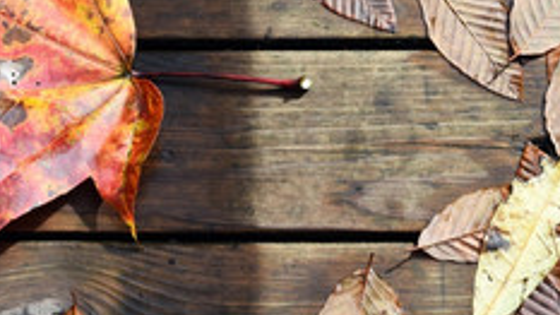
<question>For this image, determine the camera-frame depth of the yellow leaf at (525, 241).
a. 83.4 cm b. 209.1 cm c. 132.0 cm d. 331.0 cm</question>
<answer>a</answer>
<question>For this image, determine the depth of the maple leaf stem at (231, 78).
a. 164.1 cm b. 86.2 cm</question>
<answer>b</answer>
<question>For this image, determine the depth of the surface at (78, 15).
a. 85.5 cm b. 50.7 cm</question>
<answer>a</answer>
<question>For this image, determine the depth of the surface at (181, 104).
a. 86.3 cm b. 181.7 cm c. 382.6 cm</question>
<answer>a</answer>
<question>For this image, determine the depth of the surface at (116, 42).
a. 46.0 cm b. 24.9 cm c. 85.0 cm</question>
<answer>c</answer>
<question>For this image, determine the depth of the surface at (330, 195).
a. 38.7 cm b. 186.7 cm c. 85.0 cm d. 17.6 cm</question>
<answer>c</answer>
